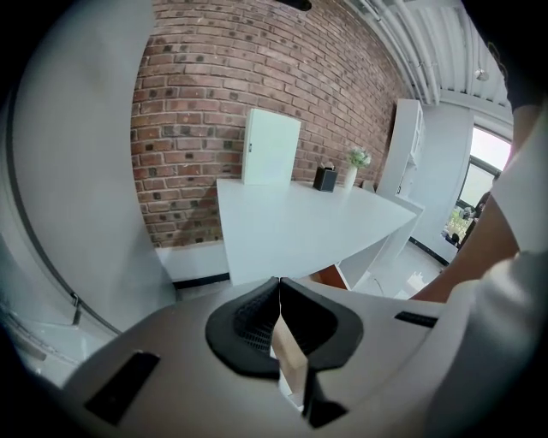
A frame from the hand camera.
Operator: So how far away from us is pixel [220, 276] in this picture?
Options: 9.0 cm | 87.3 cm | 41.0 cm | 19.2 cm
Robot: 87.3 cm
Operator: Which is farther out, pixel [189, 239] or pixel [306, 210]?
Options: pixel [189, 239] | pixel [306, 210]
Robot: pixel [189, 239]
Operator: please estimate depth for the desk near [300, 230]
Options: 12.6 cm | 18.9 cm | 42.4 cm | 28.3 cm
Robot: 28.3 cm
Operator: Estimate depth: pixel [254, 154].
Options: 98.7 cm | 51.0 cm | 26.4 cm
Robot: 51.0 cm
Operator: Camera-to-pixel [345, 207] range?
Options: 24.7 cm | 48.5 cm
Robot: 48.5 cm
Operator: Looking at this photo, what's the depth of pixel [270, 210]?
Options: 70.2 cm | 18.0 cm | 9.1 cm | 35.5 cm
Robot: 35.5 cm
